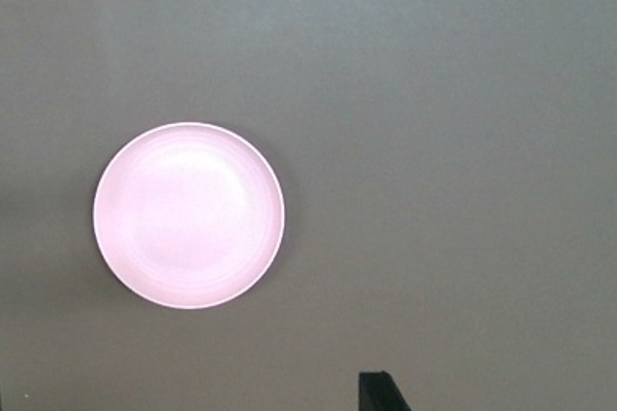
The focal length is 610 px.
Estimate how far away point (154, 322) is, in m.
0.669
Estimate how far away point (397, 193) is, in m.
0.657
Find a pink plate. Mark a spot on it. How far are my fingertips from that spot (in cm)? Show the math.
Where the fingertips would meet: pixel (179, 385), depth ≈ 16.4 cm
Pink plate: pixel (187, 200), depth ≈ 64.2 cm
Forward = object depth - fingertip depth = 64.2 - 16.4 = 47.8 cm
Right of the fingertips ≈ -2.3 cm
Down from the fingertips ≈ -2.2 cm
Distance = √(forward² + right² + down²) = √(47.8² + (-2.3)² + (-2.2)²) = 47.9 cm
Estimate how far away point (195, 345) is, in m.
0.674
